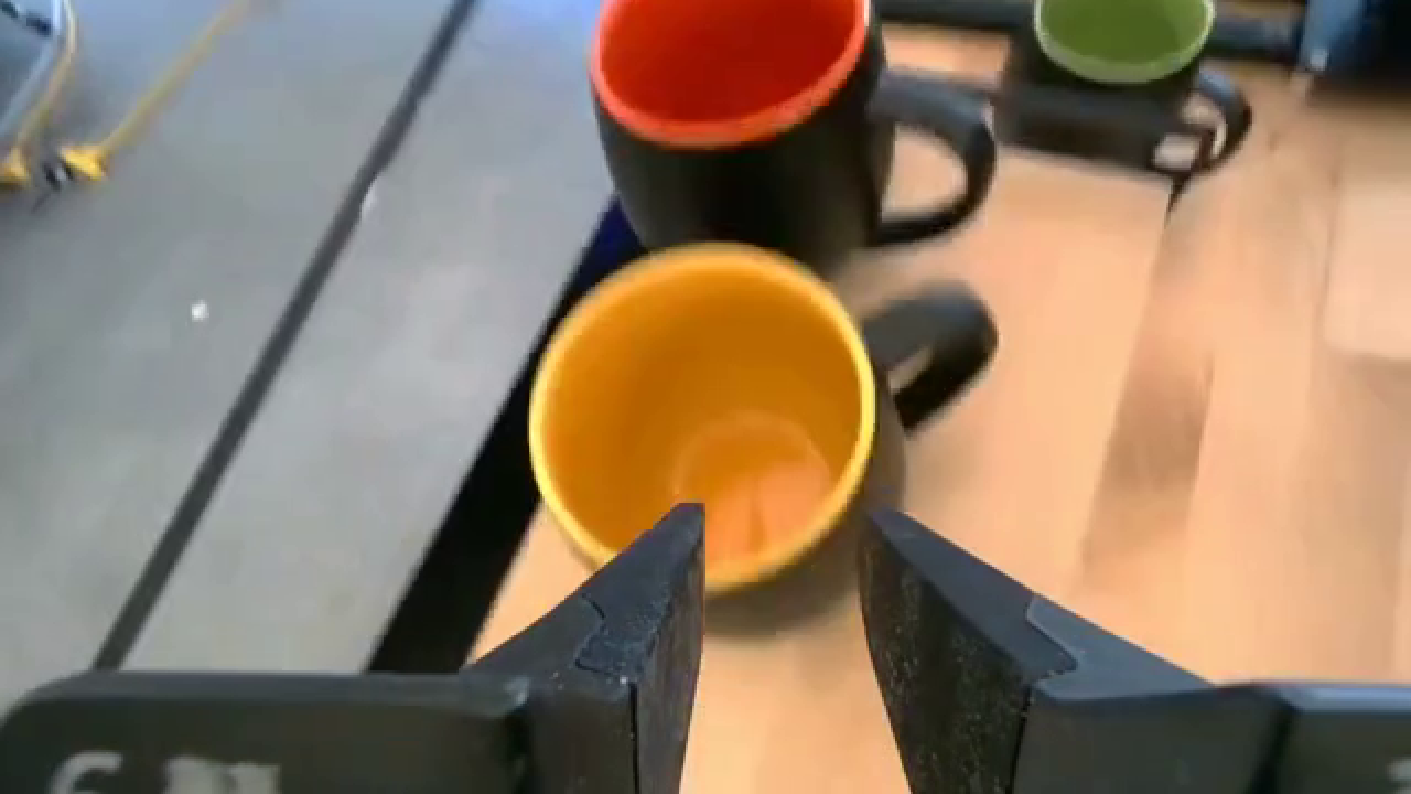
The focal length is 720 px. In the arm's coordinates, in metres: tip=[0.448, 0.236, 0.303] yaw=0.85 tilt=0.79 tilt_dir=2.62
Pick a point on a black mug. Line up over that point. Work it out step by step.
Black mug: pixel (1105, 51)
Going straight down, the gripper lands at: (831, 636)
Offset right in the picture ≈ 0.164 m
Offset up in the picture ≈ 0.294 m
Picture right, in the arm's axes = (cos(yaw), sin(yaw)) = (cos(0.85), sin(0.85)) = (0.660, 0.751)
Picture up, in the arm's axes = (-sin(yaw), cos(yaw)) = (-0.751, 0.660)
Move = offset right * picture right + offset up * picture up = 0.164 * (0.660, 0.751) + 0.294 * (-0.751, 0.660) = (-0.113, 0.317) m
Goal = tip + move = (0.448, 0.236) + (-0.113, 0.317) = (0.335, 0.553) m
Length of the move = sqrt((-0.113)^2 + 0.317^2) = 0.337 m
Already lined up (within 0.02 m)? 0.337 >= 0.02, so no
